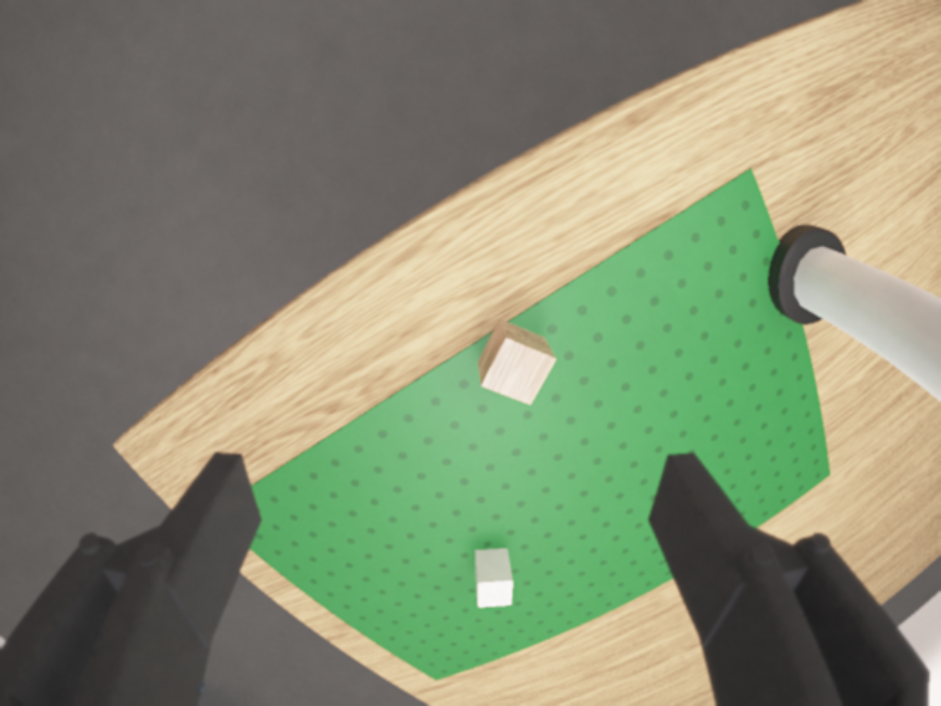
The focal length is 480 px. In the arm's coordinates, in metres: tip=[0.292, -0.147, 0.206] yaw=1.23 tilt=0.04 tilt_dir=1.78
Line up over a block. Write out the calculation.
Block: pixel (515, 362)
Going straight down, the gripper lands at: (444, 253)
Offset right in the image ~ 0.048 m
Offset up in the image ~ -0.068 m
Image right, in the arm's axes = (cos(yaw), sin(yaw)) = (cos(1.23), sin(1.23)) = (0.334, 0.942)
Image up, in the arm's axes = (-sin(yaw), cos(yaw)) = (-0.942, 0.334)
Move = offset right * image right + offset up * image up = 0.048 * (0.334, 0.942) + (-0.068) * (-0.942, 0.334) = (0.080, 0.023) m
Goal = tip + move = (0.292, -0.147) + (0.080, 0.023) = (0.372, -0.124) m
Distance to move = sqrt(0.080**2 + 0.023**2) = 0.083 m
Already lined up (within 0.02 m)? 0.083 >= 0.02, so no
